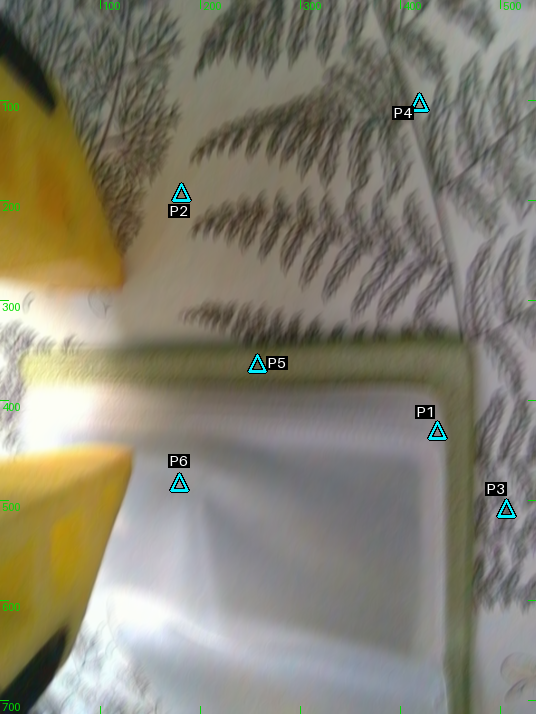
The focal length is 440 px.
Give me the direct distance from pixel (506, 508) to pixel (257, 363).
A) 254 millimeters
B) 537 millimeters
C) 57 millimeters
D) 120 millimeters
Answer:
C)
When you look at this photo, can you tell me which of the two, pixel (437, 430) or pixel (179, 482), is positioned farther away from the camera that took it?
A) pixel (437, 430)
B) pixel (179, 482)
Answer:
B)
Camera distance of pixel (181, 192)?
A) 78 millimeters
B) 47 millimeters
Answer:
A)
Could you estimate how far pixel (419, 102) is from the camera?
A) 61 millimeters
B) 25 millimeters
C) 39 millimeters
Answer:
A)
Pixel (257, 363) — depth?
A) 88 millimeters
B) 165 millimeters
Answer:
A)
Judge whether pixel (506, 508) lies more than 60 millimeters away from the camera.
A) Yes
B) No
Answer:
A)
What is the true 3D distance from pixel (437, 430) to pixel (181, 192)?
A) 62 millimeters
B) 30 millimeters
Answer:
A)
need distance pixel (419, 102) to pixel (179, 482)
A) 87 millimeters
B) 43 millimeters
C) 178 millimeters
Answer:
A)
